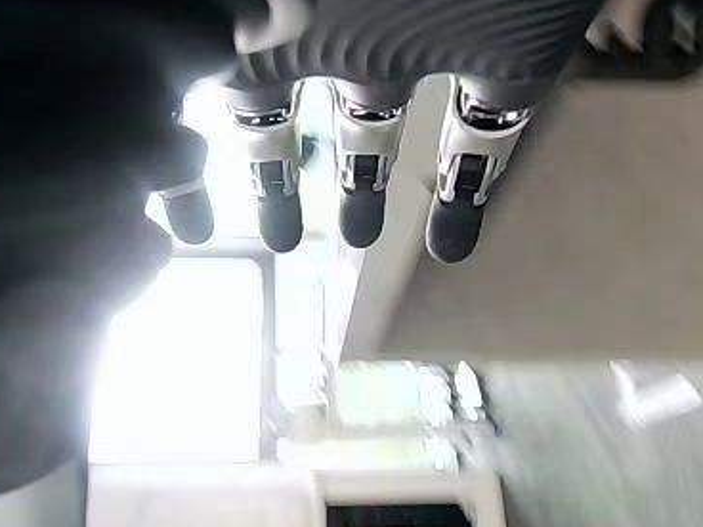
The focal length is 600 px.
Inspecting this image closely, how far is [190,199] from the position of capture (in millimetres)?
213

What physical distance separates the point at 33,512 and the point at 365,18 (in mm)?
77

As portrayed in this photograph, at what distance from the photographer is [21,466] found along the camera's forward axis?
0.228ft

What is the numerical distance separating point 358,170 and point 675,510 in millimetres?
1024

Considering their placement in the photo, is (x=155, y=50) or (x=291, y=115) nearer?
(x=155, y=50)

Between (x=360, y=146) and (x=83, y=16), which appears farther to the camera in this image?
(x=360, y=146)

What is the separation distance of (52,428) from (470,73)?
7.8 centimetres

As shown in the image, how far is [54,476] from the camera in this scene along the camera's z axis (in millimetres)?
74

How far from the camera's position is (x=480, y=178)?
0.560 feet

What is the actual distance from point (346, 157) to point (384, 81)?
7.3cm

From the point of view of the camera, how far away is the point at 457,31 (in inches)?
3.40

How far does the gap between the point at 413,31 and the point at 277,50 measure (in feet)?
0.060

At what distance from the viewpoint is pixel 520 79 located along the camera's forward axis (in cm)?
10.0

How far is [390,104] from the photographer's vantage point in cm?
15.1

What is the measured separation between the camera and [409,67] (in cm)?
9.4

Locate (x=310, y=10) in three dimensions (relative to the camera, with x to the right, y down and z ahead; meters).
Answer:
(-0.005, -0.027, 0.068)

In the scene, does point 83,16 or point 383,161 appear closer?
point 83,16

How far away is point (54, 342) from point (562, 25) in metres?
0.077

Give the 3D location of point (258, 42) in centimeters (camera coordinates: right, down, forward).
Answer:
(-1.0, -2.4, 7.0)

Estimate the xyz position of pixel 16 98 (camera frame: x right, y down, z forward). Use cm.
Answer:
(-2.9, -1.4, 5.2)

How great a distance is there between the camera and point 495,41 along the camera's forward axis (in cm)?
8.9
